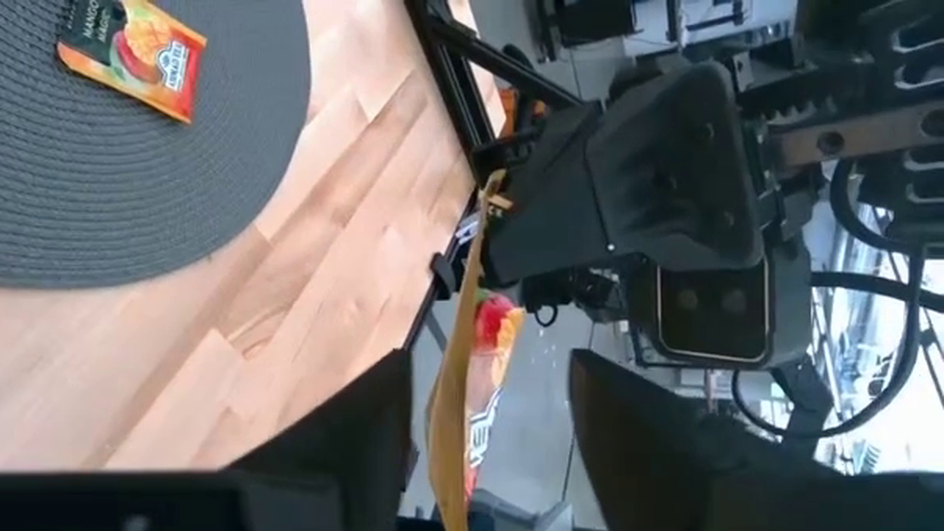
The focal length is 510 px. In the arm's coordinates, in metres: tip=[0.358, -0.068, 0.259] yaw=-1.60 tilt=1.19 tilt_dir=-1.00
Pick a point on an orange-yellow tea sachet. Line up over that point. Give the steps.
Orange-yellow tea sachet: pixel (127, 46)
Where the gripper would land: left of the image
Offset right in the image: about 0.047 m
Offset up in the image: about 0.197 m
Image right, in the arm's axes = (cos(yaw), sin(yaw)) = (cos(-1.60), sin(-1.60)) = (-0.029, -1.000)
Image up, in the arm's axes = (-sin(yaw), cos(yaw)) = (1.000, -0.029)
Move = offset right * image right + offset up * image up = 0.047 * (-0.029, -1.000) + 0.197 * (1.000, -0.029) = (0.196, -0.053) m
Goal = tip + move = (0.358, -0.068) + (0.196, -0.053) = (0.554, -0.121) m
Length of the move = sqrt(0.196^2 + (-0.053)^2) = 0.203 m
Lined up before the move (within 0.02 m)? 0.203 >= 0.02, so no
